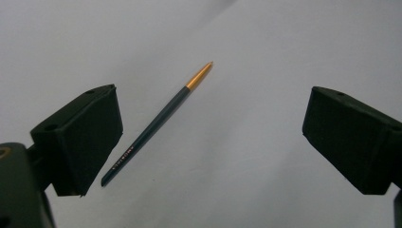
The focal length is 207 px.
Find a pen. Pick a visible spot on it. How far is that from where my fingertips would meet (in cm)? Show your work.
Where the fingertips would meet: pixel (210, 105), depth ≈ 10.8 cm
Pen: pixel (157, 124), depth ≈ 18.3 cm
Forward = object depth - fingertip depth = 18.3 - 10.8 = 7.5 cm
Right of the fingertips ≈ -4.4 cm
Down from the fingertips ≈ 1.4 cm
Distance = √(forward² + right² + down²) = √(7.5² + (-4.4)² + 1.4²) = 8.8 cm
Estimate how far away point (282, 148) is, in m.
0.182
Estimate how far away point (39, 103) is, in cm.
18.9
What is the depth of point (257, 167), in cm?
17.5
